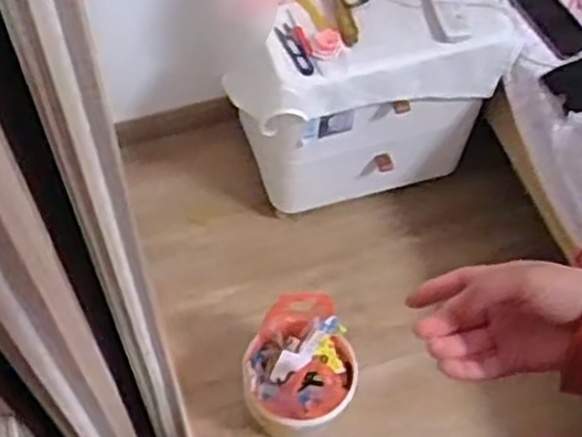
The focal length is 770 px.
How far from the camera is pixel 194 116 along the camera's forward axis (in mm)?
1734

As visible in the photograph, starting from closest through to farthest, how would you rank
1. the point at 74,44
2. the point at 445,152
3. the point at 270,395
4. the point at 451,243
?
1. the point at 74,44
2. the point at 270,395
3. the point at 445,152
4. the point at 451,243

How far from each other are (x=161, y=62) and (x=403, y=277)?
2.208 feet

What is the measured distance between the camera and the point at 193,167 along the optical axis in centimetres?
182.4

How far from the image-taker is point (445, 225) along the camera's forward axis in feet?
5.850

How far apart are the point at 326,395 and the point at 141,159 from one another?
77.1cm

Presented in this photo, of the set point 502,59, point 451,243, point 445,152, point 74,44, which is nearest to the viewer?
point 74,44

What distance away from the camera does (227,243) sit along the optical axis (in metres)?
1.629

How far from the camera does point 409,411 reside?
4.873 ft

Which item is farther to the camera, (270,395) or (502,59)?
(502,59)

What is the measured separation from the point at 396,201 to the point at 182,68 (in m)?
0.545

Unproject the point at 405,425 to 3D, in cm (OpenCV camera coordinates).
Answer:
(21.7, 39.4, 147.5)

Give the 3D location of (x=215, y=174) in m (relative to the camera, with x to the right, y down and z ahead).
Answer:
(-0.181, -0.103, 1.851)

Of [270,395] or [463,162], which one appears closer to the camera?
[270,395]

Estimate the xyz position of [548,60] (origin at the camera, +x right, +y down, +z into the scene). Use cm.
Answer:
(44.7, -27.4, 142.5)

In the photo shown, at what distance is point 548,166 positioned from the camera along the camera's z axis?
4.384 feet

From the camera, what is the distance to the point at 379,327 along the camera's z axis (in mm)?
1592

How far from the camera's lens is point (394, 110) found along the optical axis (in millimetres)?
1426

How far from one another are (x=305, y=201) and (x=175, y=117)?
0.356 meters

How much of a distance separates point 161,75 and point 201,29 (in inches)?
6.00

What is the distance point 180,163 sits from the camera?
1813 millimetres

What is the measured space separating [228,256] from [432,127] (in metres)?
0.480

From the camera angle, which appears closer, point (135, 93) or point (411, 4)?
point (411, 4)
